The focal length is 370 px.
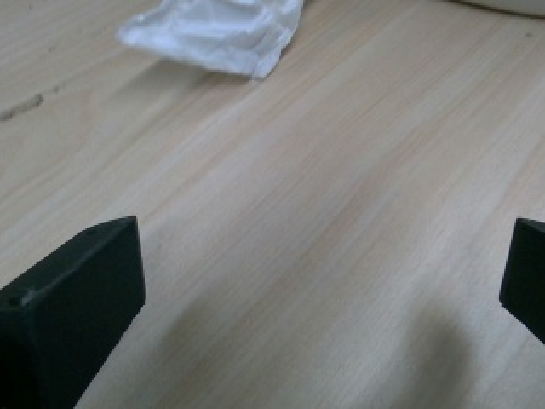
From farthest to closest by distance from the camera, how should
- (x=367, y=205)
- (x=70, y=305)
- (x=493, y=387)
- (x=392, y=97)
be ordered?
(x=392, y=97), (x=367, y=205), (x=493, y=387), (x=70, y=305)

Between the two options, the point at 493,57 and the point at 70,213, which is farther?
the point at 493,57

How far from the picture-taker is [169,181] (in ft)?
0.434

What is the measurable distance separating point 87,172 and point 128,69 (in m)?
0.052

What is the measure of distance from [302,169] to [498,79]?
0.318 feet

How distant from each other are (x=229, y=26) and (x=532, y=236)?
11.9 centimetres

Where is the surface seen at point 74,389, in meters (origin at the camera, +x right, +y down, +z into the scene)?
(-0.033, 0.031, 0.064)

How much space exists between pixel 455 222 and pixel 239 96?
9.5 centimetres

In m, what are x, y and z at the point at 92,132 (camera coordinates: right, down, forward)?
(-0.068, -0.028, 0.143)

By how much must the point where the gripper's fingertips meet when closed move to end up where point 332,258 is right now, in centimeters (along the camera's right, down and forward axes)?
(0.4, 1.0, 0.5)

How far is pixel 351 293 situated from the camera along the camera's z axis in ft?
0.368

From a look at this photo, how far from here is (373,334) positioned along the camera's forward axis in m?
0.106

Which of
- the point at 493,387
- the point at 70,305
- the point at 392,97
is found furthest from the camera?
the point at 392,97

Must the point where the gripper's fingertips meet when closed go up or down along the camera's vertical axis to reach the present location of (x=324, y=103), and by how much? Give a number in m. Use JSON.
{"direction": "up", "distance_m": 0.048}

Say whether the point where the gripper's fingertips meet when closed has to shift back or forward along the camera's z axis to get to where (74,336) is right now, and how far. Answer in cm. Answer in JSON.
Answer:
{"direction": "back", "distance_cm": 4.9}

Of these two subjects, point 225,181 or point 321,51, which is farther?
point 321,51

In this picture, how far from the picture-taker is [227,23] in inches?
5.40

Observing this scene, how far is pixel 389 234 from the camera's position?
121 mm

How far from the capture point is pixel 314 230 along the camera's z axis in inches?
4.81

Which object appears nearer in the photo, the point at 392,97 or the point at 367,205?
the point at 367,205

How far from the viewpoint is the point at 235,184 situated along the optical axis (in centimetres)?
13.1

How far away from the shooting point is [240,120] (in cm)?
14.5

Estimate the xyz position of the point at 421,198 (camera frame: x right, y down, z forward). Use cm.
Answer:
(5.2, -0.2, 12.7)

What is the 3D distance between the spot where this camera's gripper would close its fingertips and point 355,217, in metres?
0.018

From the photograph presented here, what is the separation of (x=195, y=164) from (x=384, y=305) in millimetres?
81

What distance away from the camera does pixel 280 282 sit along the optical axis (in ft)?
0.376

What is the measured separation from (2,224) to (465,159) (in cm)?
16.3
